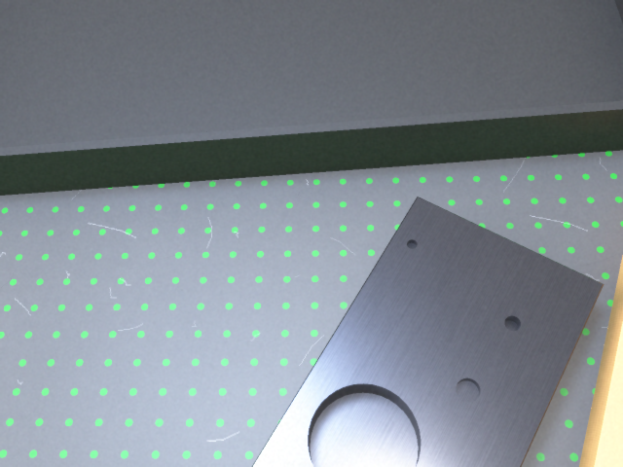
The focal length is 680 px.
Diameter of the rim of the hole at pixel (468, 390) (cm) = 0.9 centimetres
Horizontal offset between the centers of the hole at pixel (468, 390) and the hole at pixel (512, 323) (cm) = 3.1 centimetres
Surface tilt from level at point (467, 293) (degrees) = 0°
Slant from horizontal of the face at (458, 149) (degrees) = 90°
